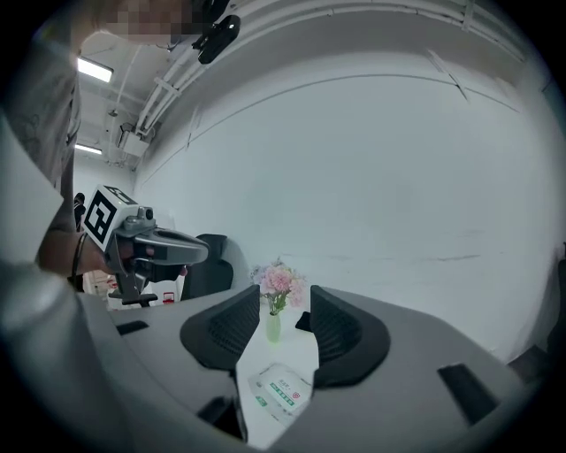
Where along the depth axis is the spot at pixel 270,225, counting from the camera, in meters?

About 0.683 m from the camera.

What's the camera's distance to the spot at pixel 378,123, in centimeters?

47.7 cm, roughly.

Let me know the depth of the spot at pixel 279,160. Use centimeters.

Roughly 67.3 cm from the viewpoint.

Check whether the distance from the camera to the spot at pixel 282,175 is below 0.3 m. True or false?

False.

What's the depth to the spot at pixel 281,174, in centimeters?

Somewhere near 66.6 cm.

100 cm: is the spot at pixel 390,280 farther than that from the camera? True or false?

False.

